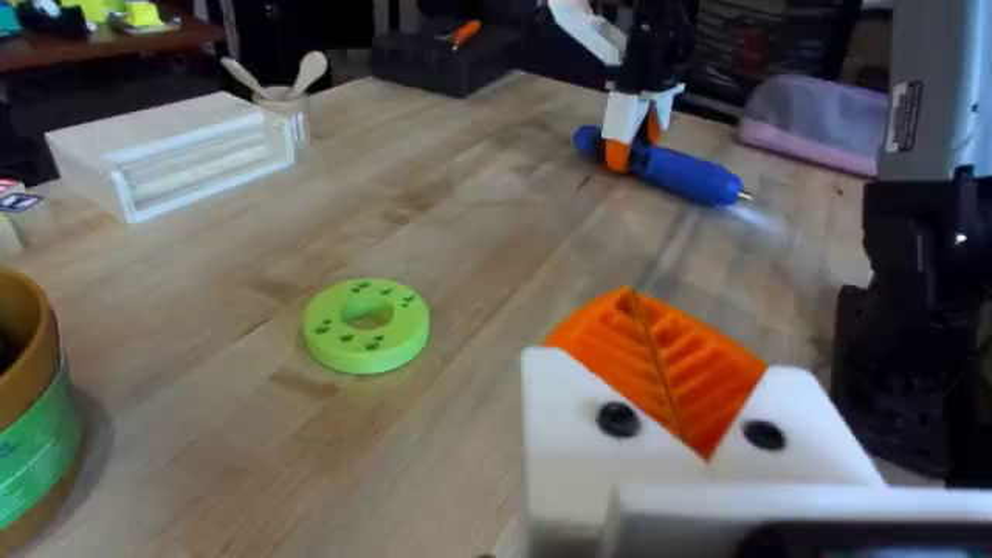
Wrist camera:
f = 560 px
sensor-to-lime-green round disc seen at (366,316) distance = 42.0 centimetres
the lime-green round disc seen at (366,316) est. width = 8.6 centimetres
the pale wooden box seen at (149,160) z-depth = 51.8 centimetres
